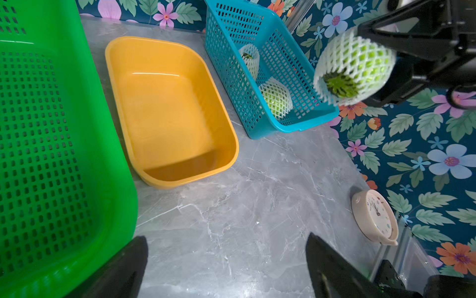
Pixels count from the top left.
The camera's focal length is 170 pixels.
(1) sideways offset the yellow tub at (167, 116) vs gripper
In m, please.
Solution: Left by 0.117 m.
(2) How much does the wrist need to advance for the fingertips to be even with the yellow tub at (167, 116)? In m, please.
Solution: 0.245 m.
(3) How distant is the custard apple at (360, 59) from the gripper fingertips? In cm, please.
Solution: 22.4 cm.
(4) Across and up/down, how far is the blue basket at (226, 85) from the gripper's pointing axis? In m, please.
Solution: Left by 0.008 m / up by 0.037 m.
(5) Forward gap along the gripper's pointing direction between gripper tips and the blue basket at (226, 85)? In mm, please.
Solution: 358 mm.
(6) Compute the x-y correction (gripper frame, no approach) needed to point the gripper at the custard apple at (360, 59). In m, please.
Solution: Right by 0.146 m / up by 0.089 m.
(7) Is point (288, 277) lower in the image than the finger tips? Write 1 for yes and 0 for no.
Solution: 1.
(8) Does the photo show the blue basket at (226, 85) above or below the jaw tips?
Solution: Above.
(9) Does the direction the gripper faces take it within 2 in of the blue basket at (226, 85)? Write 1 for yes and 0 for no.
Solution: 1
